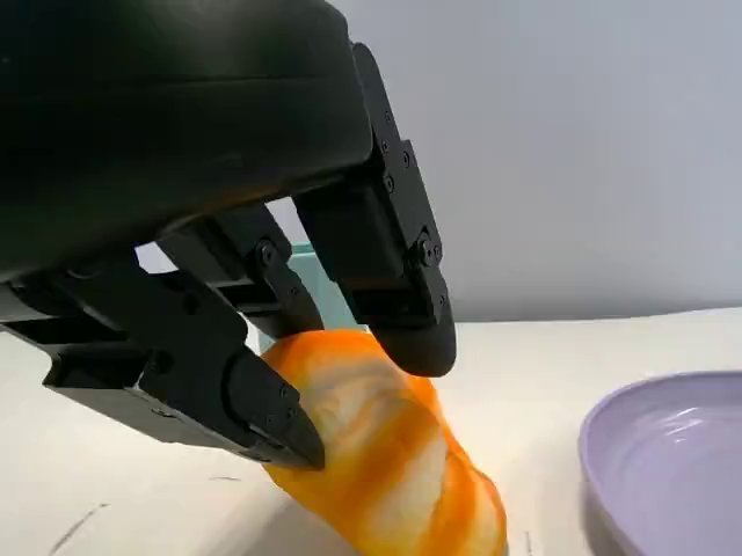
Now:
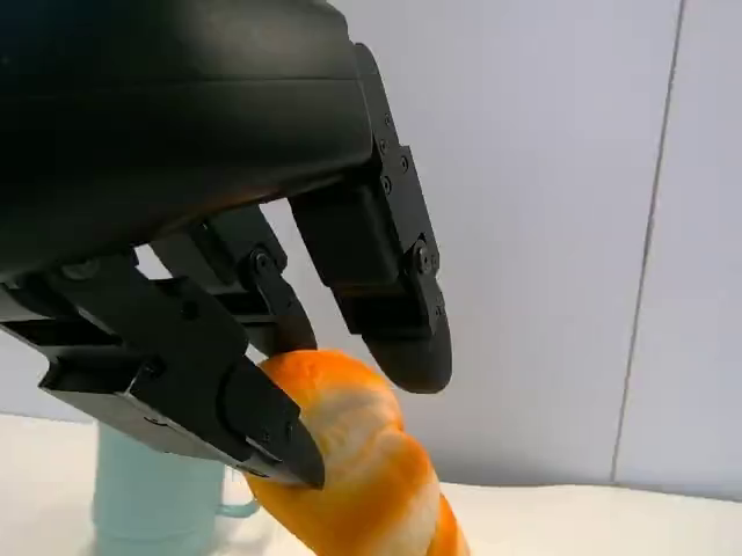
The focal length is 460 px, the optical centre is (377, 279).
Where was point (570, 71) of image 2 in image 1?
out of view
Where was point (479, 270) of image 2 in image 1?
[581, 100]
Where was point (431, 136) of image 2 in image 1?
out of view
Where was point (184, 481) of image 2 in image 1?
[331, 318]
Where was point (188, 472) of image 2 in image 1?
[333, 309]
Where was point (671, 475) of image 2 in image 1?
out of view
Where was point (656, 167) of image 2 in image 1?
out of view
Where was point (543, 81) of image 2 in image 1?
out of view
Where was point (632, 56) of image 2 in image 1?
out of view
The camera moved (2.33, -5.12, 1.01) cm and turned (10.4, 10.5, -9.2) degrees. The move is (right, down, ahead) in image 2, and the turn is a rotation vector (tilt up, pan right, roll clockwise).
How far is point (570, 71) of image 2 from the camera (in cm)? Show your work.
Same point in image 1: out of view, so can't triangulate
Estimated depth: about 43.7 cm
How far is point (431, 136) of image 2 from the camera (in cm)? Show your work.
Same point in image 1: out of view, so can't triangulate
Estimated depth: about 45.1 cm
